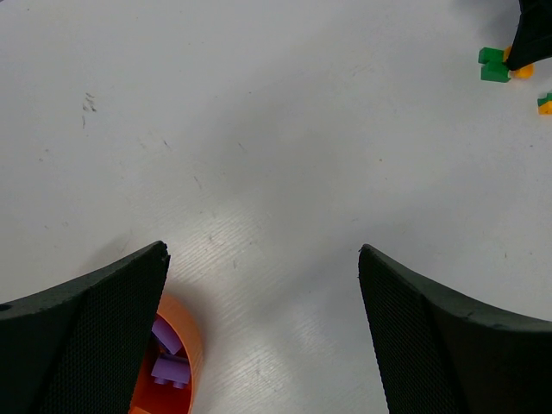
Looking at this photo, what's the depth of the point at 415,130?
39.7 cm.
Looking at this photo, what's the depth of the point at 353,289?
37.2 cm.
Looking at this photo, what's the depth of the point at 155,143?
38.8 cm.
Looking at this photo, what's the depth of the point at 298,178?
38.7 cm.
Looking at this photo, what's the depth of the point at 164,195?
38.1 cm.
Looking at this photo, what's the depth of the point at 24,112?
39.0 cm.
